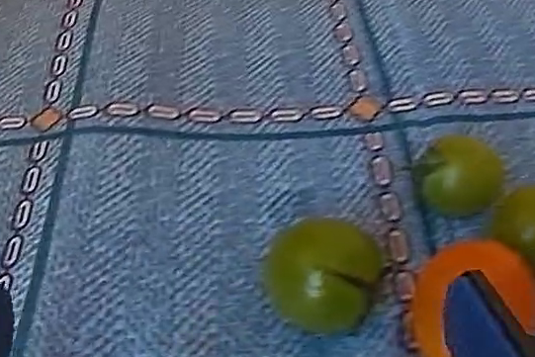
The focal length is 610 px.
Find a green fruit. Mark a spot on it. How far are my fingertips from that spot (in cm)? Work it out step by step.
Where the fingertips would meet: pixel (225, 272), depth ~ 13.1 cm
Green fruit: pixel (324, 266), depth ~ 15.8 cm
Forward = object depth - fingertip depth = 15.8 - 13.1 = 2.7 cm
Right of the fingertips ~ 2.7 cm
Down from the fingertips ~ 0.6 cm
Total distance = sqrt(forward**2 + right**2 + down**2) = sqrt(2.7**2 + 2.7**2 + 0.6**2) = 3.9 cm
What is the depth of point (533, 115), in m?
0.231
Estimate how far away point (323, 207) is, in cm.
20.6
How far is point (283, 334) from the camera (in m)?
0.172
